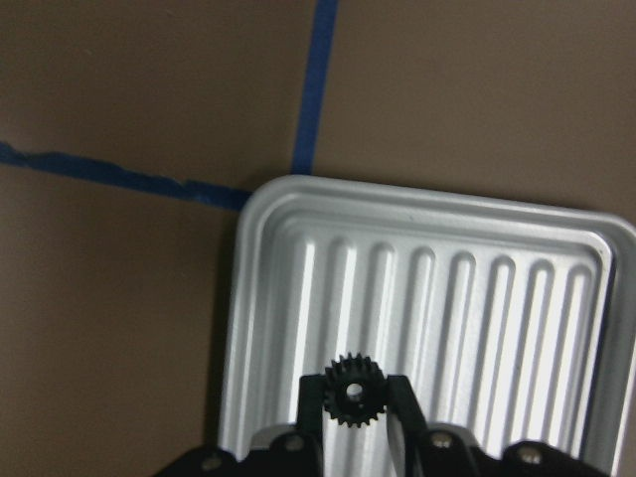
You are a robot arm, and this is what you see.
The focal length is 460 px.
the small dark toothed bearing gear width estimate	20 millimetres.
